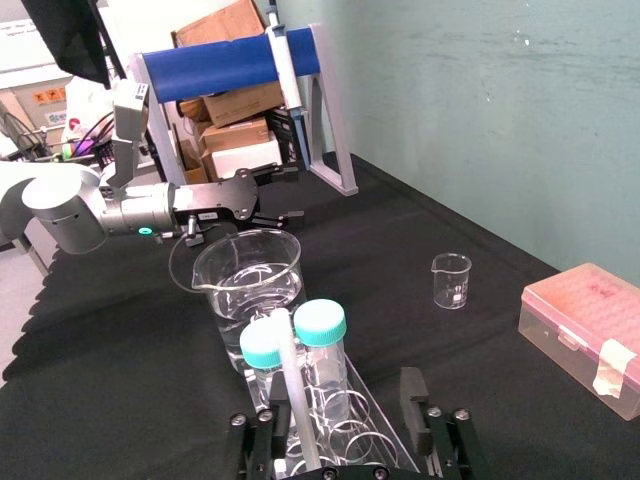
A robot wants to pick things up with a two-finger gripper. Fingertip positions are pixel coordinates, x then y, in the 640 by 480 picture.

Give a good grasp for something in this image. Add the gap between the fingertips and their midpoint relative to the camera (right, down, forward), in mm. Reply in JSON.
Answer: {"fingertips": [[421, 283], [479, 287]], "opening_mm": 61, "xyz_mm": [139, 43, 432]}

